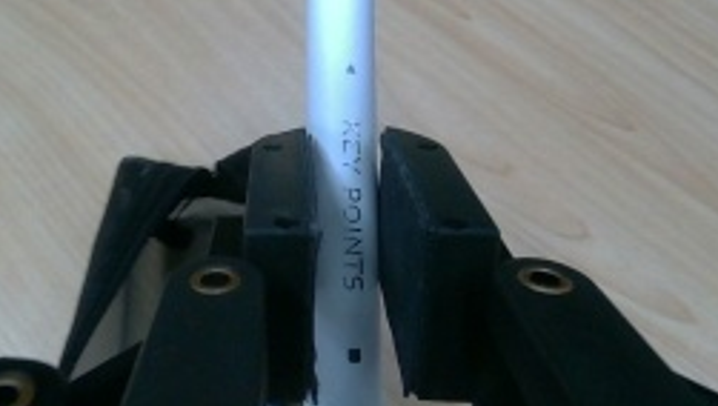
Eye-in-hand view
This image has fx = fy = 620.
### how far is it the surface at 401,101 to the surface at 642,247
0.124 metres

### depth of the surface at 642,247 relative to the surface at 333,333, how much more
0.194 metres

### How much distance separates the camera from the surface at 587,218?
0.290 metres

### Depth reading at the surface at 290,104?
0.305 metres

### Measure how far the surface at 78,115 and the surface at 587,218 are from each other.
0.244 metres

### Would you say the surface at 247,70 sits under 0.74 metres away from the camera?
Yes

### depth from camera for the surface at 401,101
0.311 metres

